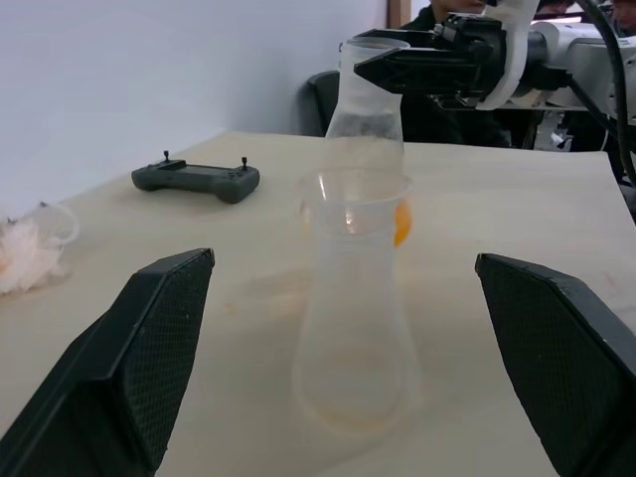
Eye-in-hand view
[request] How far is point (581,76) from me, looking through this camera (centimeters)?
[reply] Roughly 26.8 centimeters.
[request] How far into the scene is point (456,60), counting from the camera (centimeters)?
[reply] Roughly 25.2 centimeters.
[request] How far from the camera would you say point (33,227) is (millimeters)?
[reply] Roughly 422 millimeters.
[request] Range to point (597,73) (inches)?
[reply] Roughly 10.2 inches.
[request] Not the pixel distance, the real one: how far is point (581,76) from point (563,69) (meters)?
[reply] Roughly 0.015 meters.
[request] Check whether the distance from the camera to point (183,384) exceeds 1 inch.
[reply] Yes.
